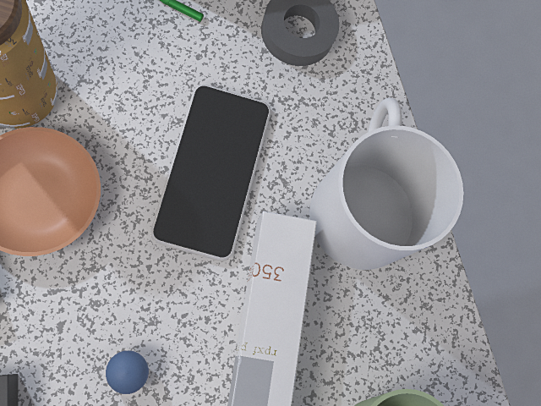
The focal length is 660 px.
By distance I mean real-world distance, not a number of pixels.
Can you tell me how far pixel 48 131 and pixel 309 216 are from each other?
0.725ft

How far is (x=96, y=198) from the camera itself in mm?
504

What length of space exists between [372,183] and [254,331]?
0.549 ft

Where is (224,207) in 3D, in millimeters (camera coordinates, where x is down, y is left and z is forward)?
(4, 37, 533)

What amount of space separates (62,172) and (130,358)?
16.0 cm

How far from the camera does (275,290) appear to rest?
49.4cm

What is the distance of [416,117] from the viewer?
1580 mm

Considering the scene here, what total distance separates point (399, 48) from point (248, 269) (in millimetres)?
1213

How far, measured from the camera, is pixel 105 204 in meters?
0.53

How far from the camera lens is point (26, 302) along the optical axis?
50.0 cm

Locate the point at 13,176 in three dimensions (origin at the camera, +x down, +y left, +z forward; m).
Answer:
(-0.021, 0.204, 0.517)

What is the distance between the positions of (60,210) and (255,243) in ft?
0.52

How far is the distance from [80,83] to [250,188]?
0.17m

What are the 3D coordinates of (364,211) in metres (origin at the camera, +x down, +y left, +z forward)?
(0.007, -0.079, 0.555)

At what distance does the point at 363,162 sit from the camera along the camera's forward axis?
1.818 ft

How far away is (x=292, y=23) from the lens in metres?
0.59

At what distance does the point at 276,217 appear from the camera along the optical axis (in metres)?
0.51

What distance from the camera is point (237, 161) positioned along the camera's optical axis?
544 millimetres
